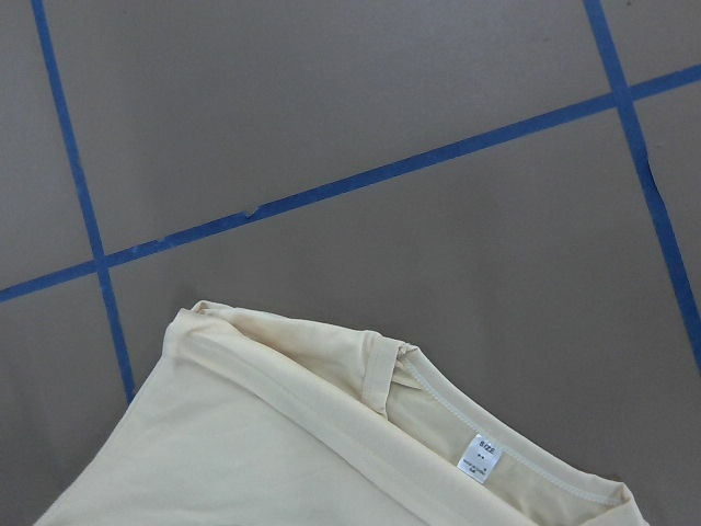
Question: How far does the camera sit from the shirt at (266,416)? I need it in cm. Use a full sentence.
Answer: The distance from the camera to the shirt at (266,416) is 35.0 cm.

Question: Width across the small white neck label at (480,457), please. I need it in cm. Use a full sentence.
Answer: Side to side, the width of the small white neck label at (480,457) is about 2.0 cm.

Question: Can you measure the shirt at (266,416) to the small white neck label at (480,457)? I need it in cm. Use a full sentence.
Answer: Between the shirt at (266,416) and the small white neck label at (480,457), the distance is 14.5 cm.

